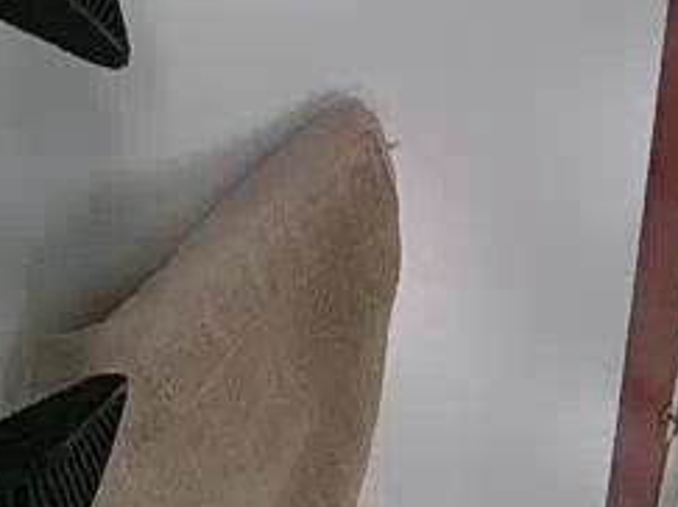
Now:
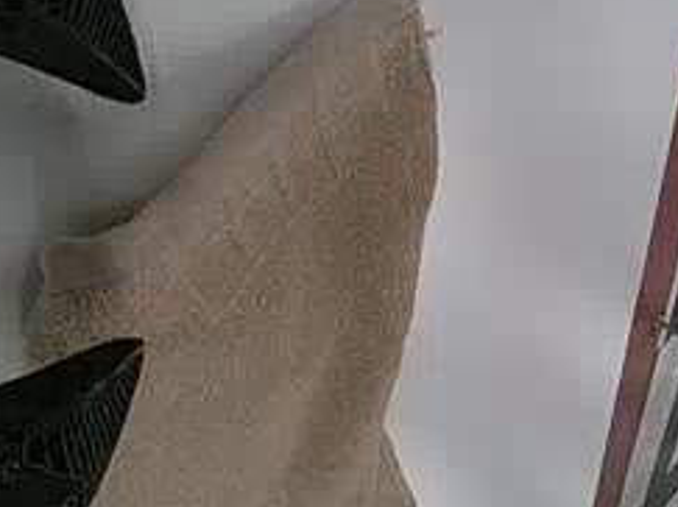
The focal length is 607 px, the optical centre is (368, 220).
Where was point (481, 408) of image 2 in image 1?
[463, 501]
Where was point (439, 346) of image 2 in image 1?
[416, 437]
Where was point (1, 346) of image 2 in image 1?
out of view
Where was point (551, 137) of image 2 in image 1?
[518, 233]
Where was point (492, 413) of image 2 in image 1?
out of view
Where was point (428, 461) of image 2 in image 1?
out of view
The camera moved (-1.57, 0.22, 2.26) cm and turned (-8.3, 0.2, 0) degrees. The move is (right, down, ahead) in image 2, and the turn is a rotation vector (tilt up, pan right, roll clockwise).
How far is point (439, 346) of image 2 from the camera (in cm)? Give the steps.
In image 1: (416, 437)
Lens distortion: small
Without the rotation = (416, 437) rotated by (8.3, -0.2, 0) degrees = (412, 342)
Shift in x = 412 - 439 = -27 px
Pixels from centre = 412 - 368 = 44 px
Depth = (focal length * move right - pixels from centre * move ahead) / shift = (607 * (-1.57) - 44 * 2.26) / (-27) = (-952.99 - 99.44) / (-27) = -1052.43 / (-27) = 39.0 cm
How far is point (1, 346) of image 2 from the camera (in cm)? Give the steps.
In image 1: out of view, so can't triangulate
Estimated depth ≈ 20.6 cm
